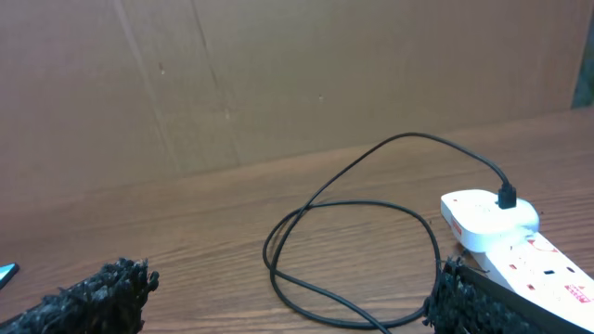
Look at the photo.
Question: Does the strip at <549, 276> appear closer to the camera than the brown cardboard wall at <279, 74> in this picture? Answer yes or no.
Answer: Yes

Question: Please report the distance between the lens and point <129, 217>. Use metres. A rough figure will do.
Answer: 0.55

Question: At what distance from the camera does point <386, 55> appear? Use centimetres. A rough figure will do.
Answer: 55

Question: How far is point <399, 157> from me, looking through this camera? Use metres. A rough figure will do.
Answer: 0.54

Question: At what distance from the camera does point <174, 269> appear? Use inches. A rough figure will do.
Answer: 16

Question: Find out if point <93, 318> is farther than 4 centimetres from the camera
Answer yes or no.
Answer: Yes

